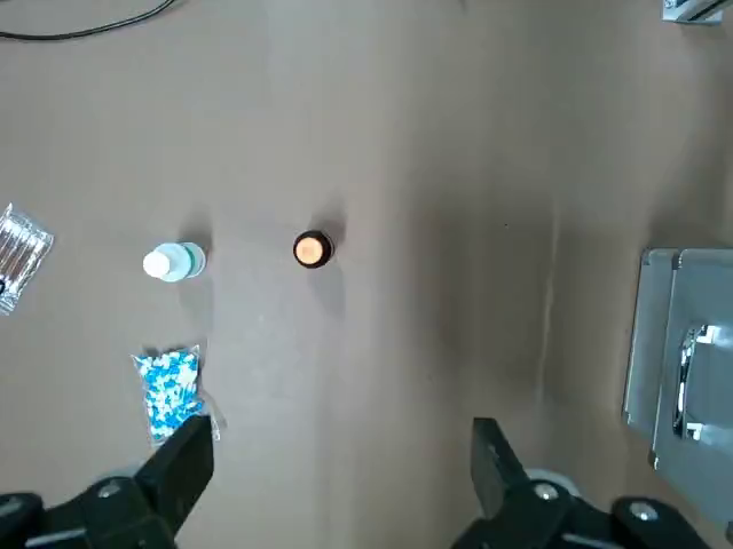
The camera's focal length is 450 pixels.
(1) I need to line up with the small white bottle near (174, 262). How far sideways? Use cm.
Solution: Left: 21.8 centimetres.
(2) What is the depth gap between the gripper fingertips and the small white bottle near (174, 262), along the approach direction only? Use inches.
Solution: 13.8 inches.
